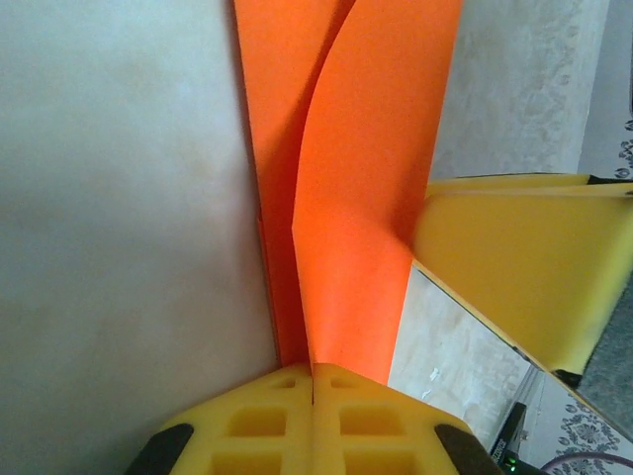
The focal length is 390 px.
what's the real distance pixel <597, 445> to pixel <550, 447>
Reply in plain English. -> Best guess: 6.4 cm.
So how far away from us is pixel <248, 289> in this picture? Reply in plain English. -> 7.9 cm or so.
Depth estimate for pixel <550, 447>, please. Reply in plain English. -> 60.5 cm or so.
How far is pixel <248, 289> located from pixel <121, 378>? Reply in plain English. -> approx 2.8 cm
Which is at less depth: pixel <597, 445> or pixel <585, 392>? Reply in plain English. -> It looks like pixel <585, 392> is nearer.
